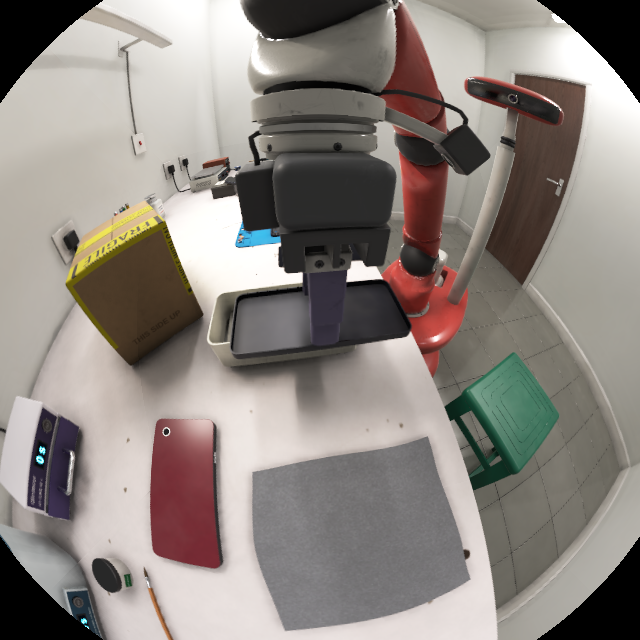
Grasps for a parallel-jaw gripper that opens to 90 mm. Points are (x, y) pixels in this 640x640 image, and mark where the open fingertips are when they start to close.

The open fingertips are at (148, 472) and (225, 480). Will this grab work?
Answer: Yes

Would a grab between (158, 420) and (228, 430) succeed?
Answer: No

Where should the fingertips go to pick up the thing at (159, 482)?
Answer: [[148, 484], [226, 494]]

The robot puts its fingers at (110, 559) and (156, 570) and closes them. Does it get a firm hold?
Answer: No

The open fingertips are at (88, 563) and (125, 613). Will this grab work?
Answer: No

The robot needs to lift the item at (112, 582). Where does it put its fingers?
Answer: [[106, 548], [130, 598]]

